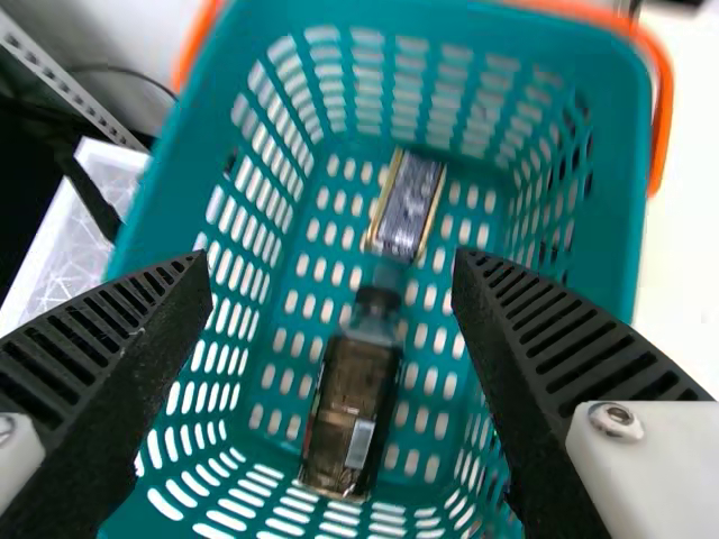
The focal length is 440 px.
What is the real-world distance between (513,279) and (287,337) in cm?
31.8

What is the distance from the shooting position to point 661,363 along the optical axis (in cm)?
8.2

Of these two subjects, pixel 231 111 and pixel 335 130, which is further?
pixel 335 130

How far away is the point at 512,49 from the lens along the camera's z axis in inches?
12.00

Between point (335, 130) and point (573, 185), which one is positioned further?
point (335, 130)

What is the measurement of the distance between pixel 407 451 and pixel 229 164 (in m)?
0.277

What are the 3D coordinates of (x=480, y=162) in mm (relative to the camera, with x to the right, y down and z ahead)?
(114, -95, 416)

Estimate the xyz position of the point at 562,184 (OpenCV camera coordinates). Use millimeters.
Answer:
(141, -54, 304)

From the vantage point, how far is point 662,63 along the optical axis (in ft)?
0.803

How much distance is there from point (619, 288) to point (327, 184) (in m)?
0.286

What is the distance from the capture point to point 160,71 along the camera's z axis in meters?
0.689

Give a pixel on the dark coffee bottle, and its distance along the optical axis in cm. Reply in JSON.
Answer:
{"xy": [352, 416], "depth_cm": 32.3}

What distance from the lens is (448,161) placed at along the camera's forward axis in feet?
1.414

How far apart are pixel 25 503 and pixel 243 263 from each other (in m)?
0.283

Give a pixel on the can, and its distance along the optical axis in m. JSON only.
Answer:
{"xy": [407, 206], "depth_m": 0.379}

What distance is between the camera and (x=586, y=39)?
273 mm

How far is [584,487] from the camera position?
0.064 m

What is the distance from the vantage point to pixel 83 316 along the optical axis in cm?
9.7

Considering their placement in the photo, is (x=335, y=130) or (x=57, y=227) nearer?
(x=335, y=130)
